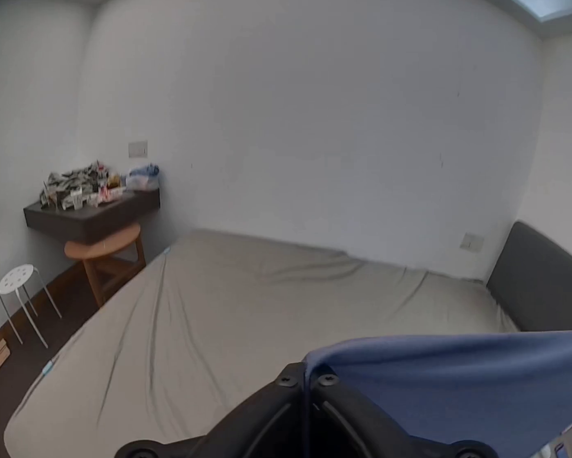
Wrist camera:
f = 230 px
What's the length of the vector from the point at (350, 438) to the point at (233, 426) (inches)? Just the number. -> 1.4
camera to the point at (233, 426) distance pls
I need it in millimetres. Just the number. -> 51
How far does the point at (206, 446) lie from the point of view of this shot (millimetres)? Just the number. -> 41
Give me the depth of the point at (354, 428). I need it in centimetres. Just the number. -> 5.1
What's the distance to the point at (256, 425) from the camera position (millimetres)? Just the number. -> 53
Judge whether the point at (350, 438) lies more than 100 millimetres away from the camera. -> No.
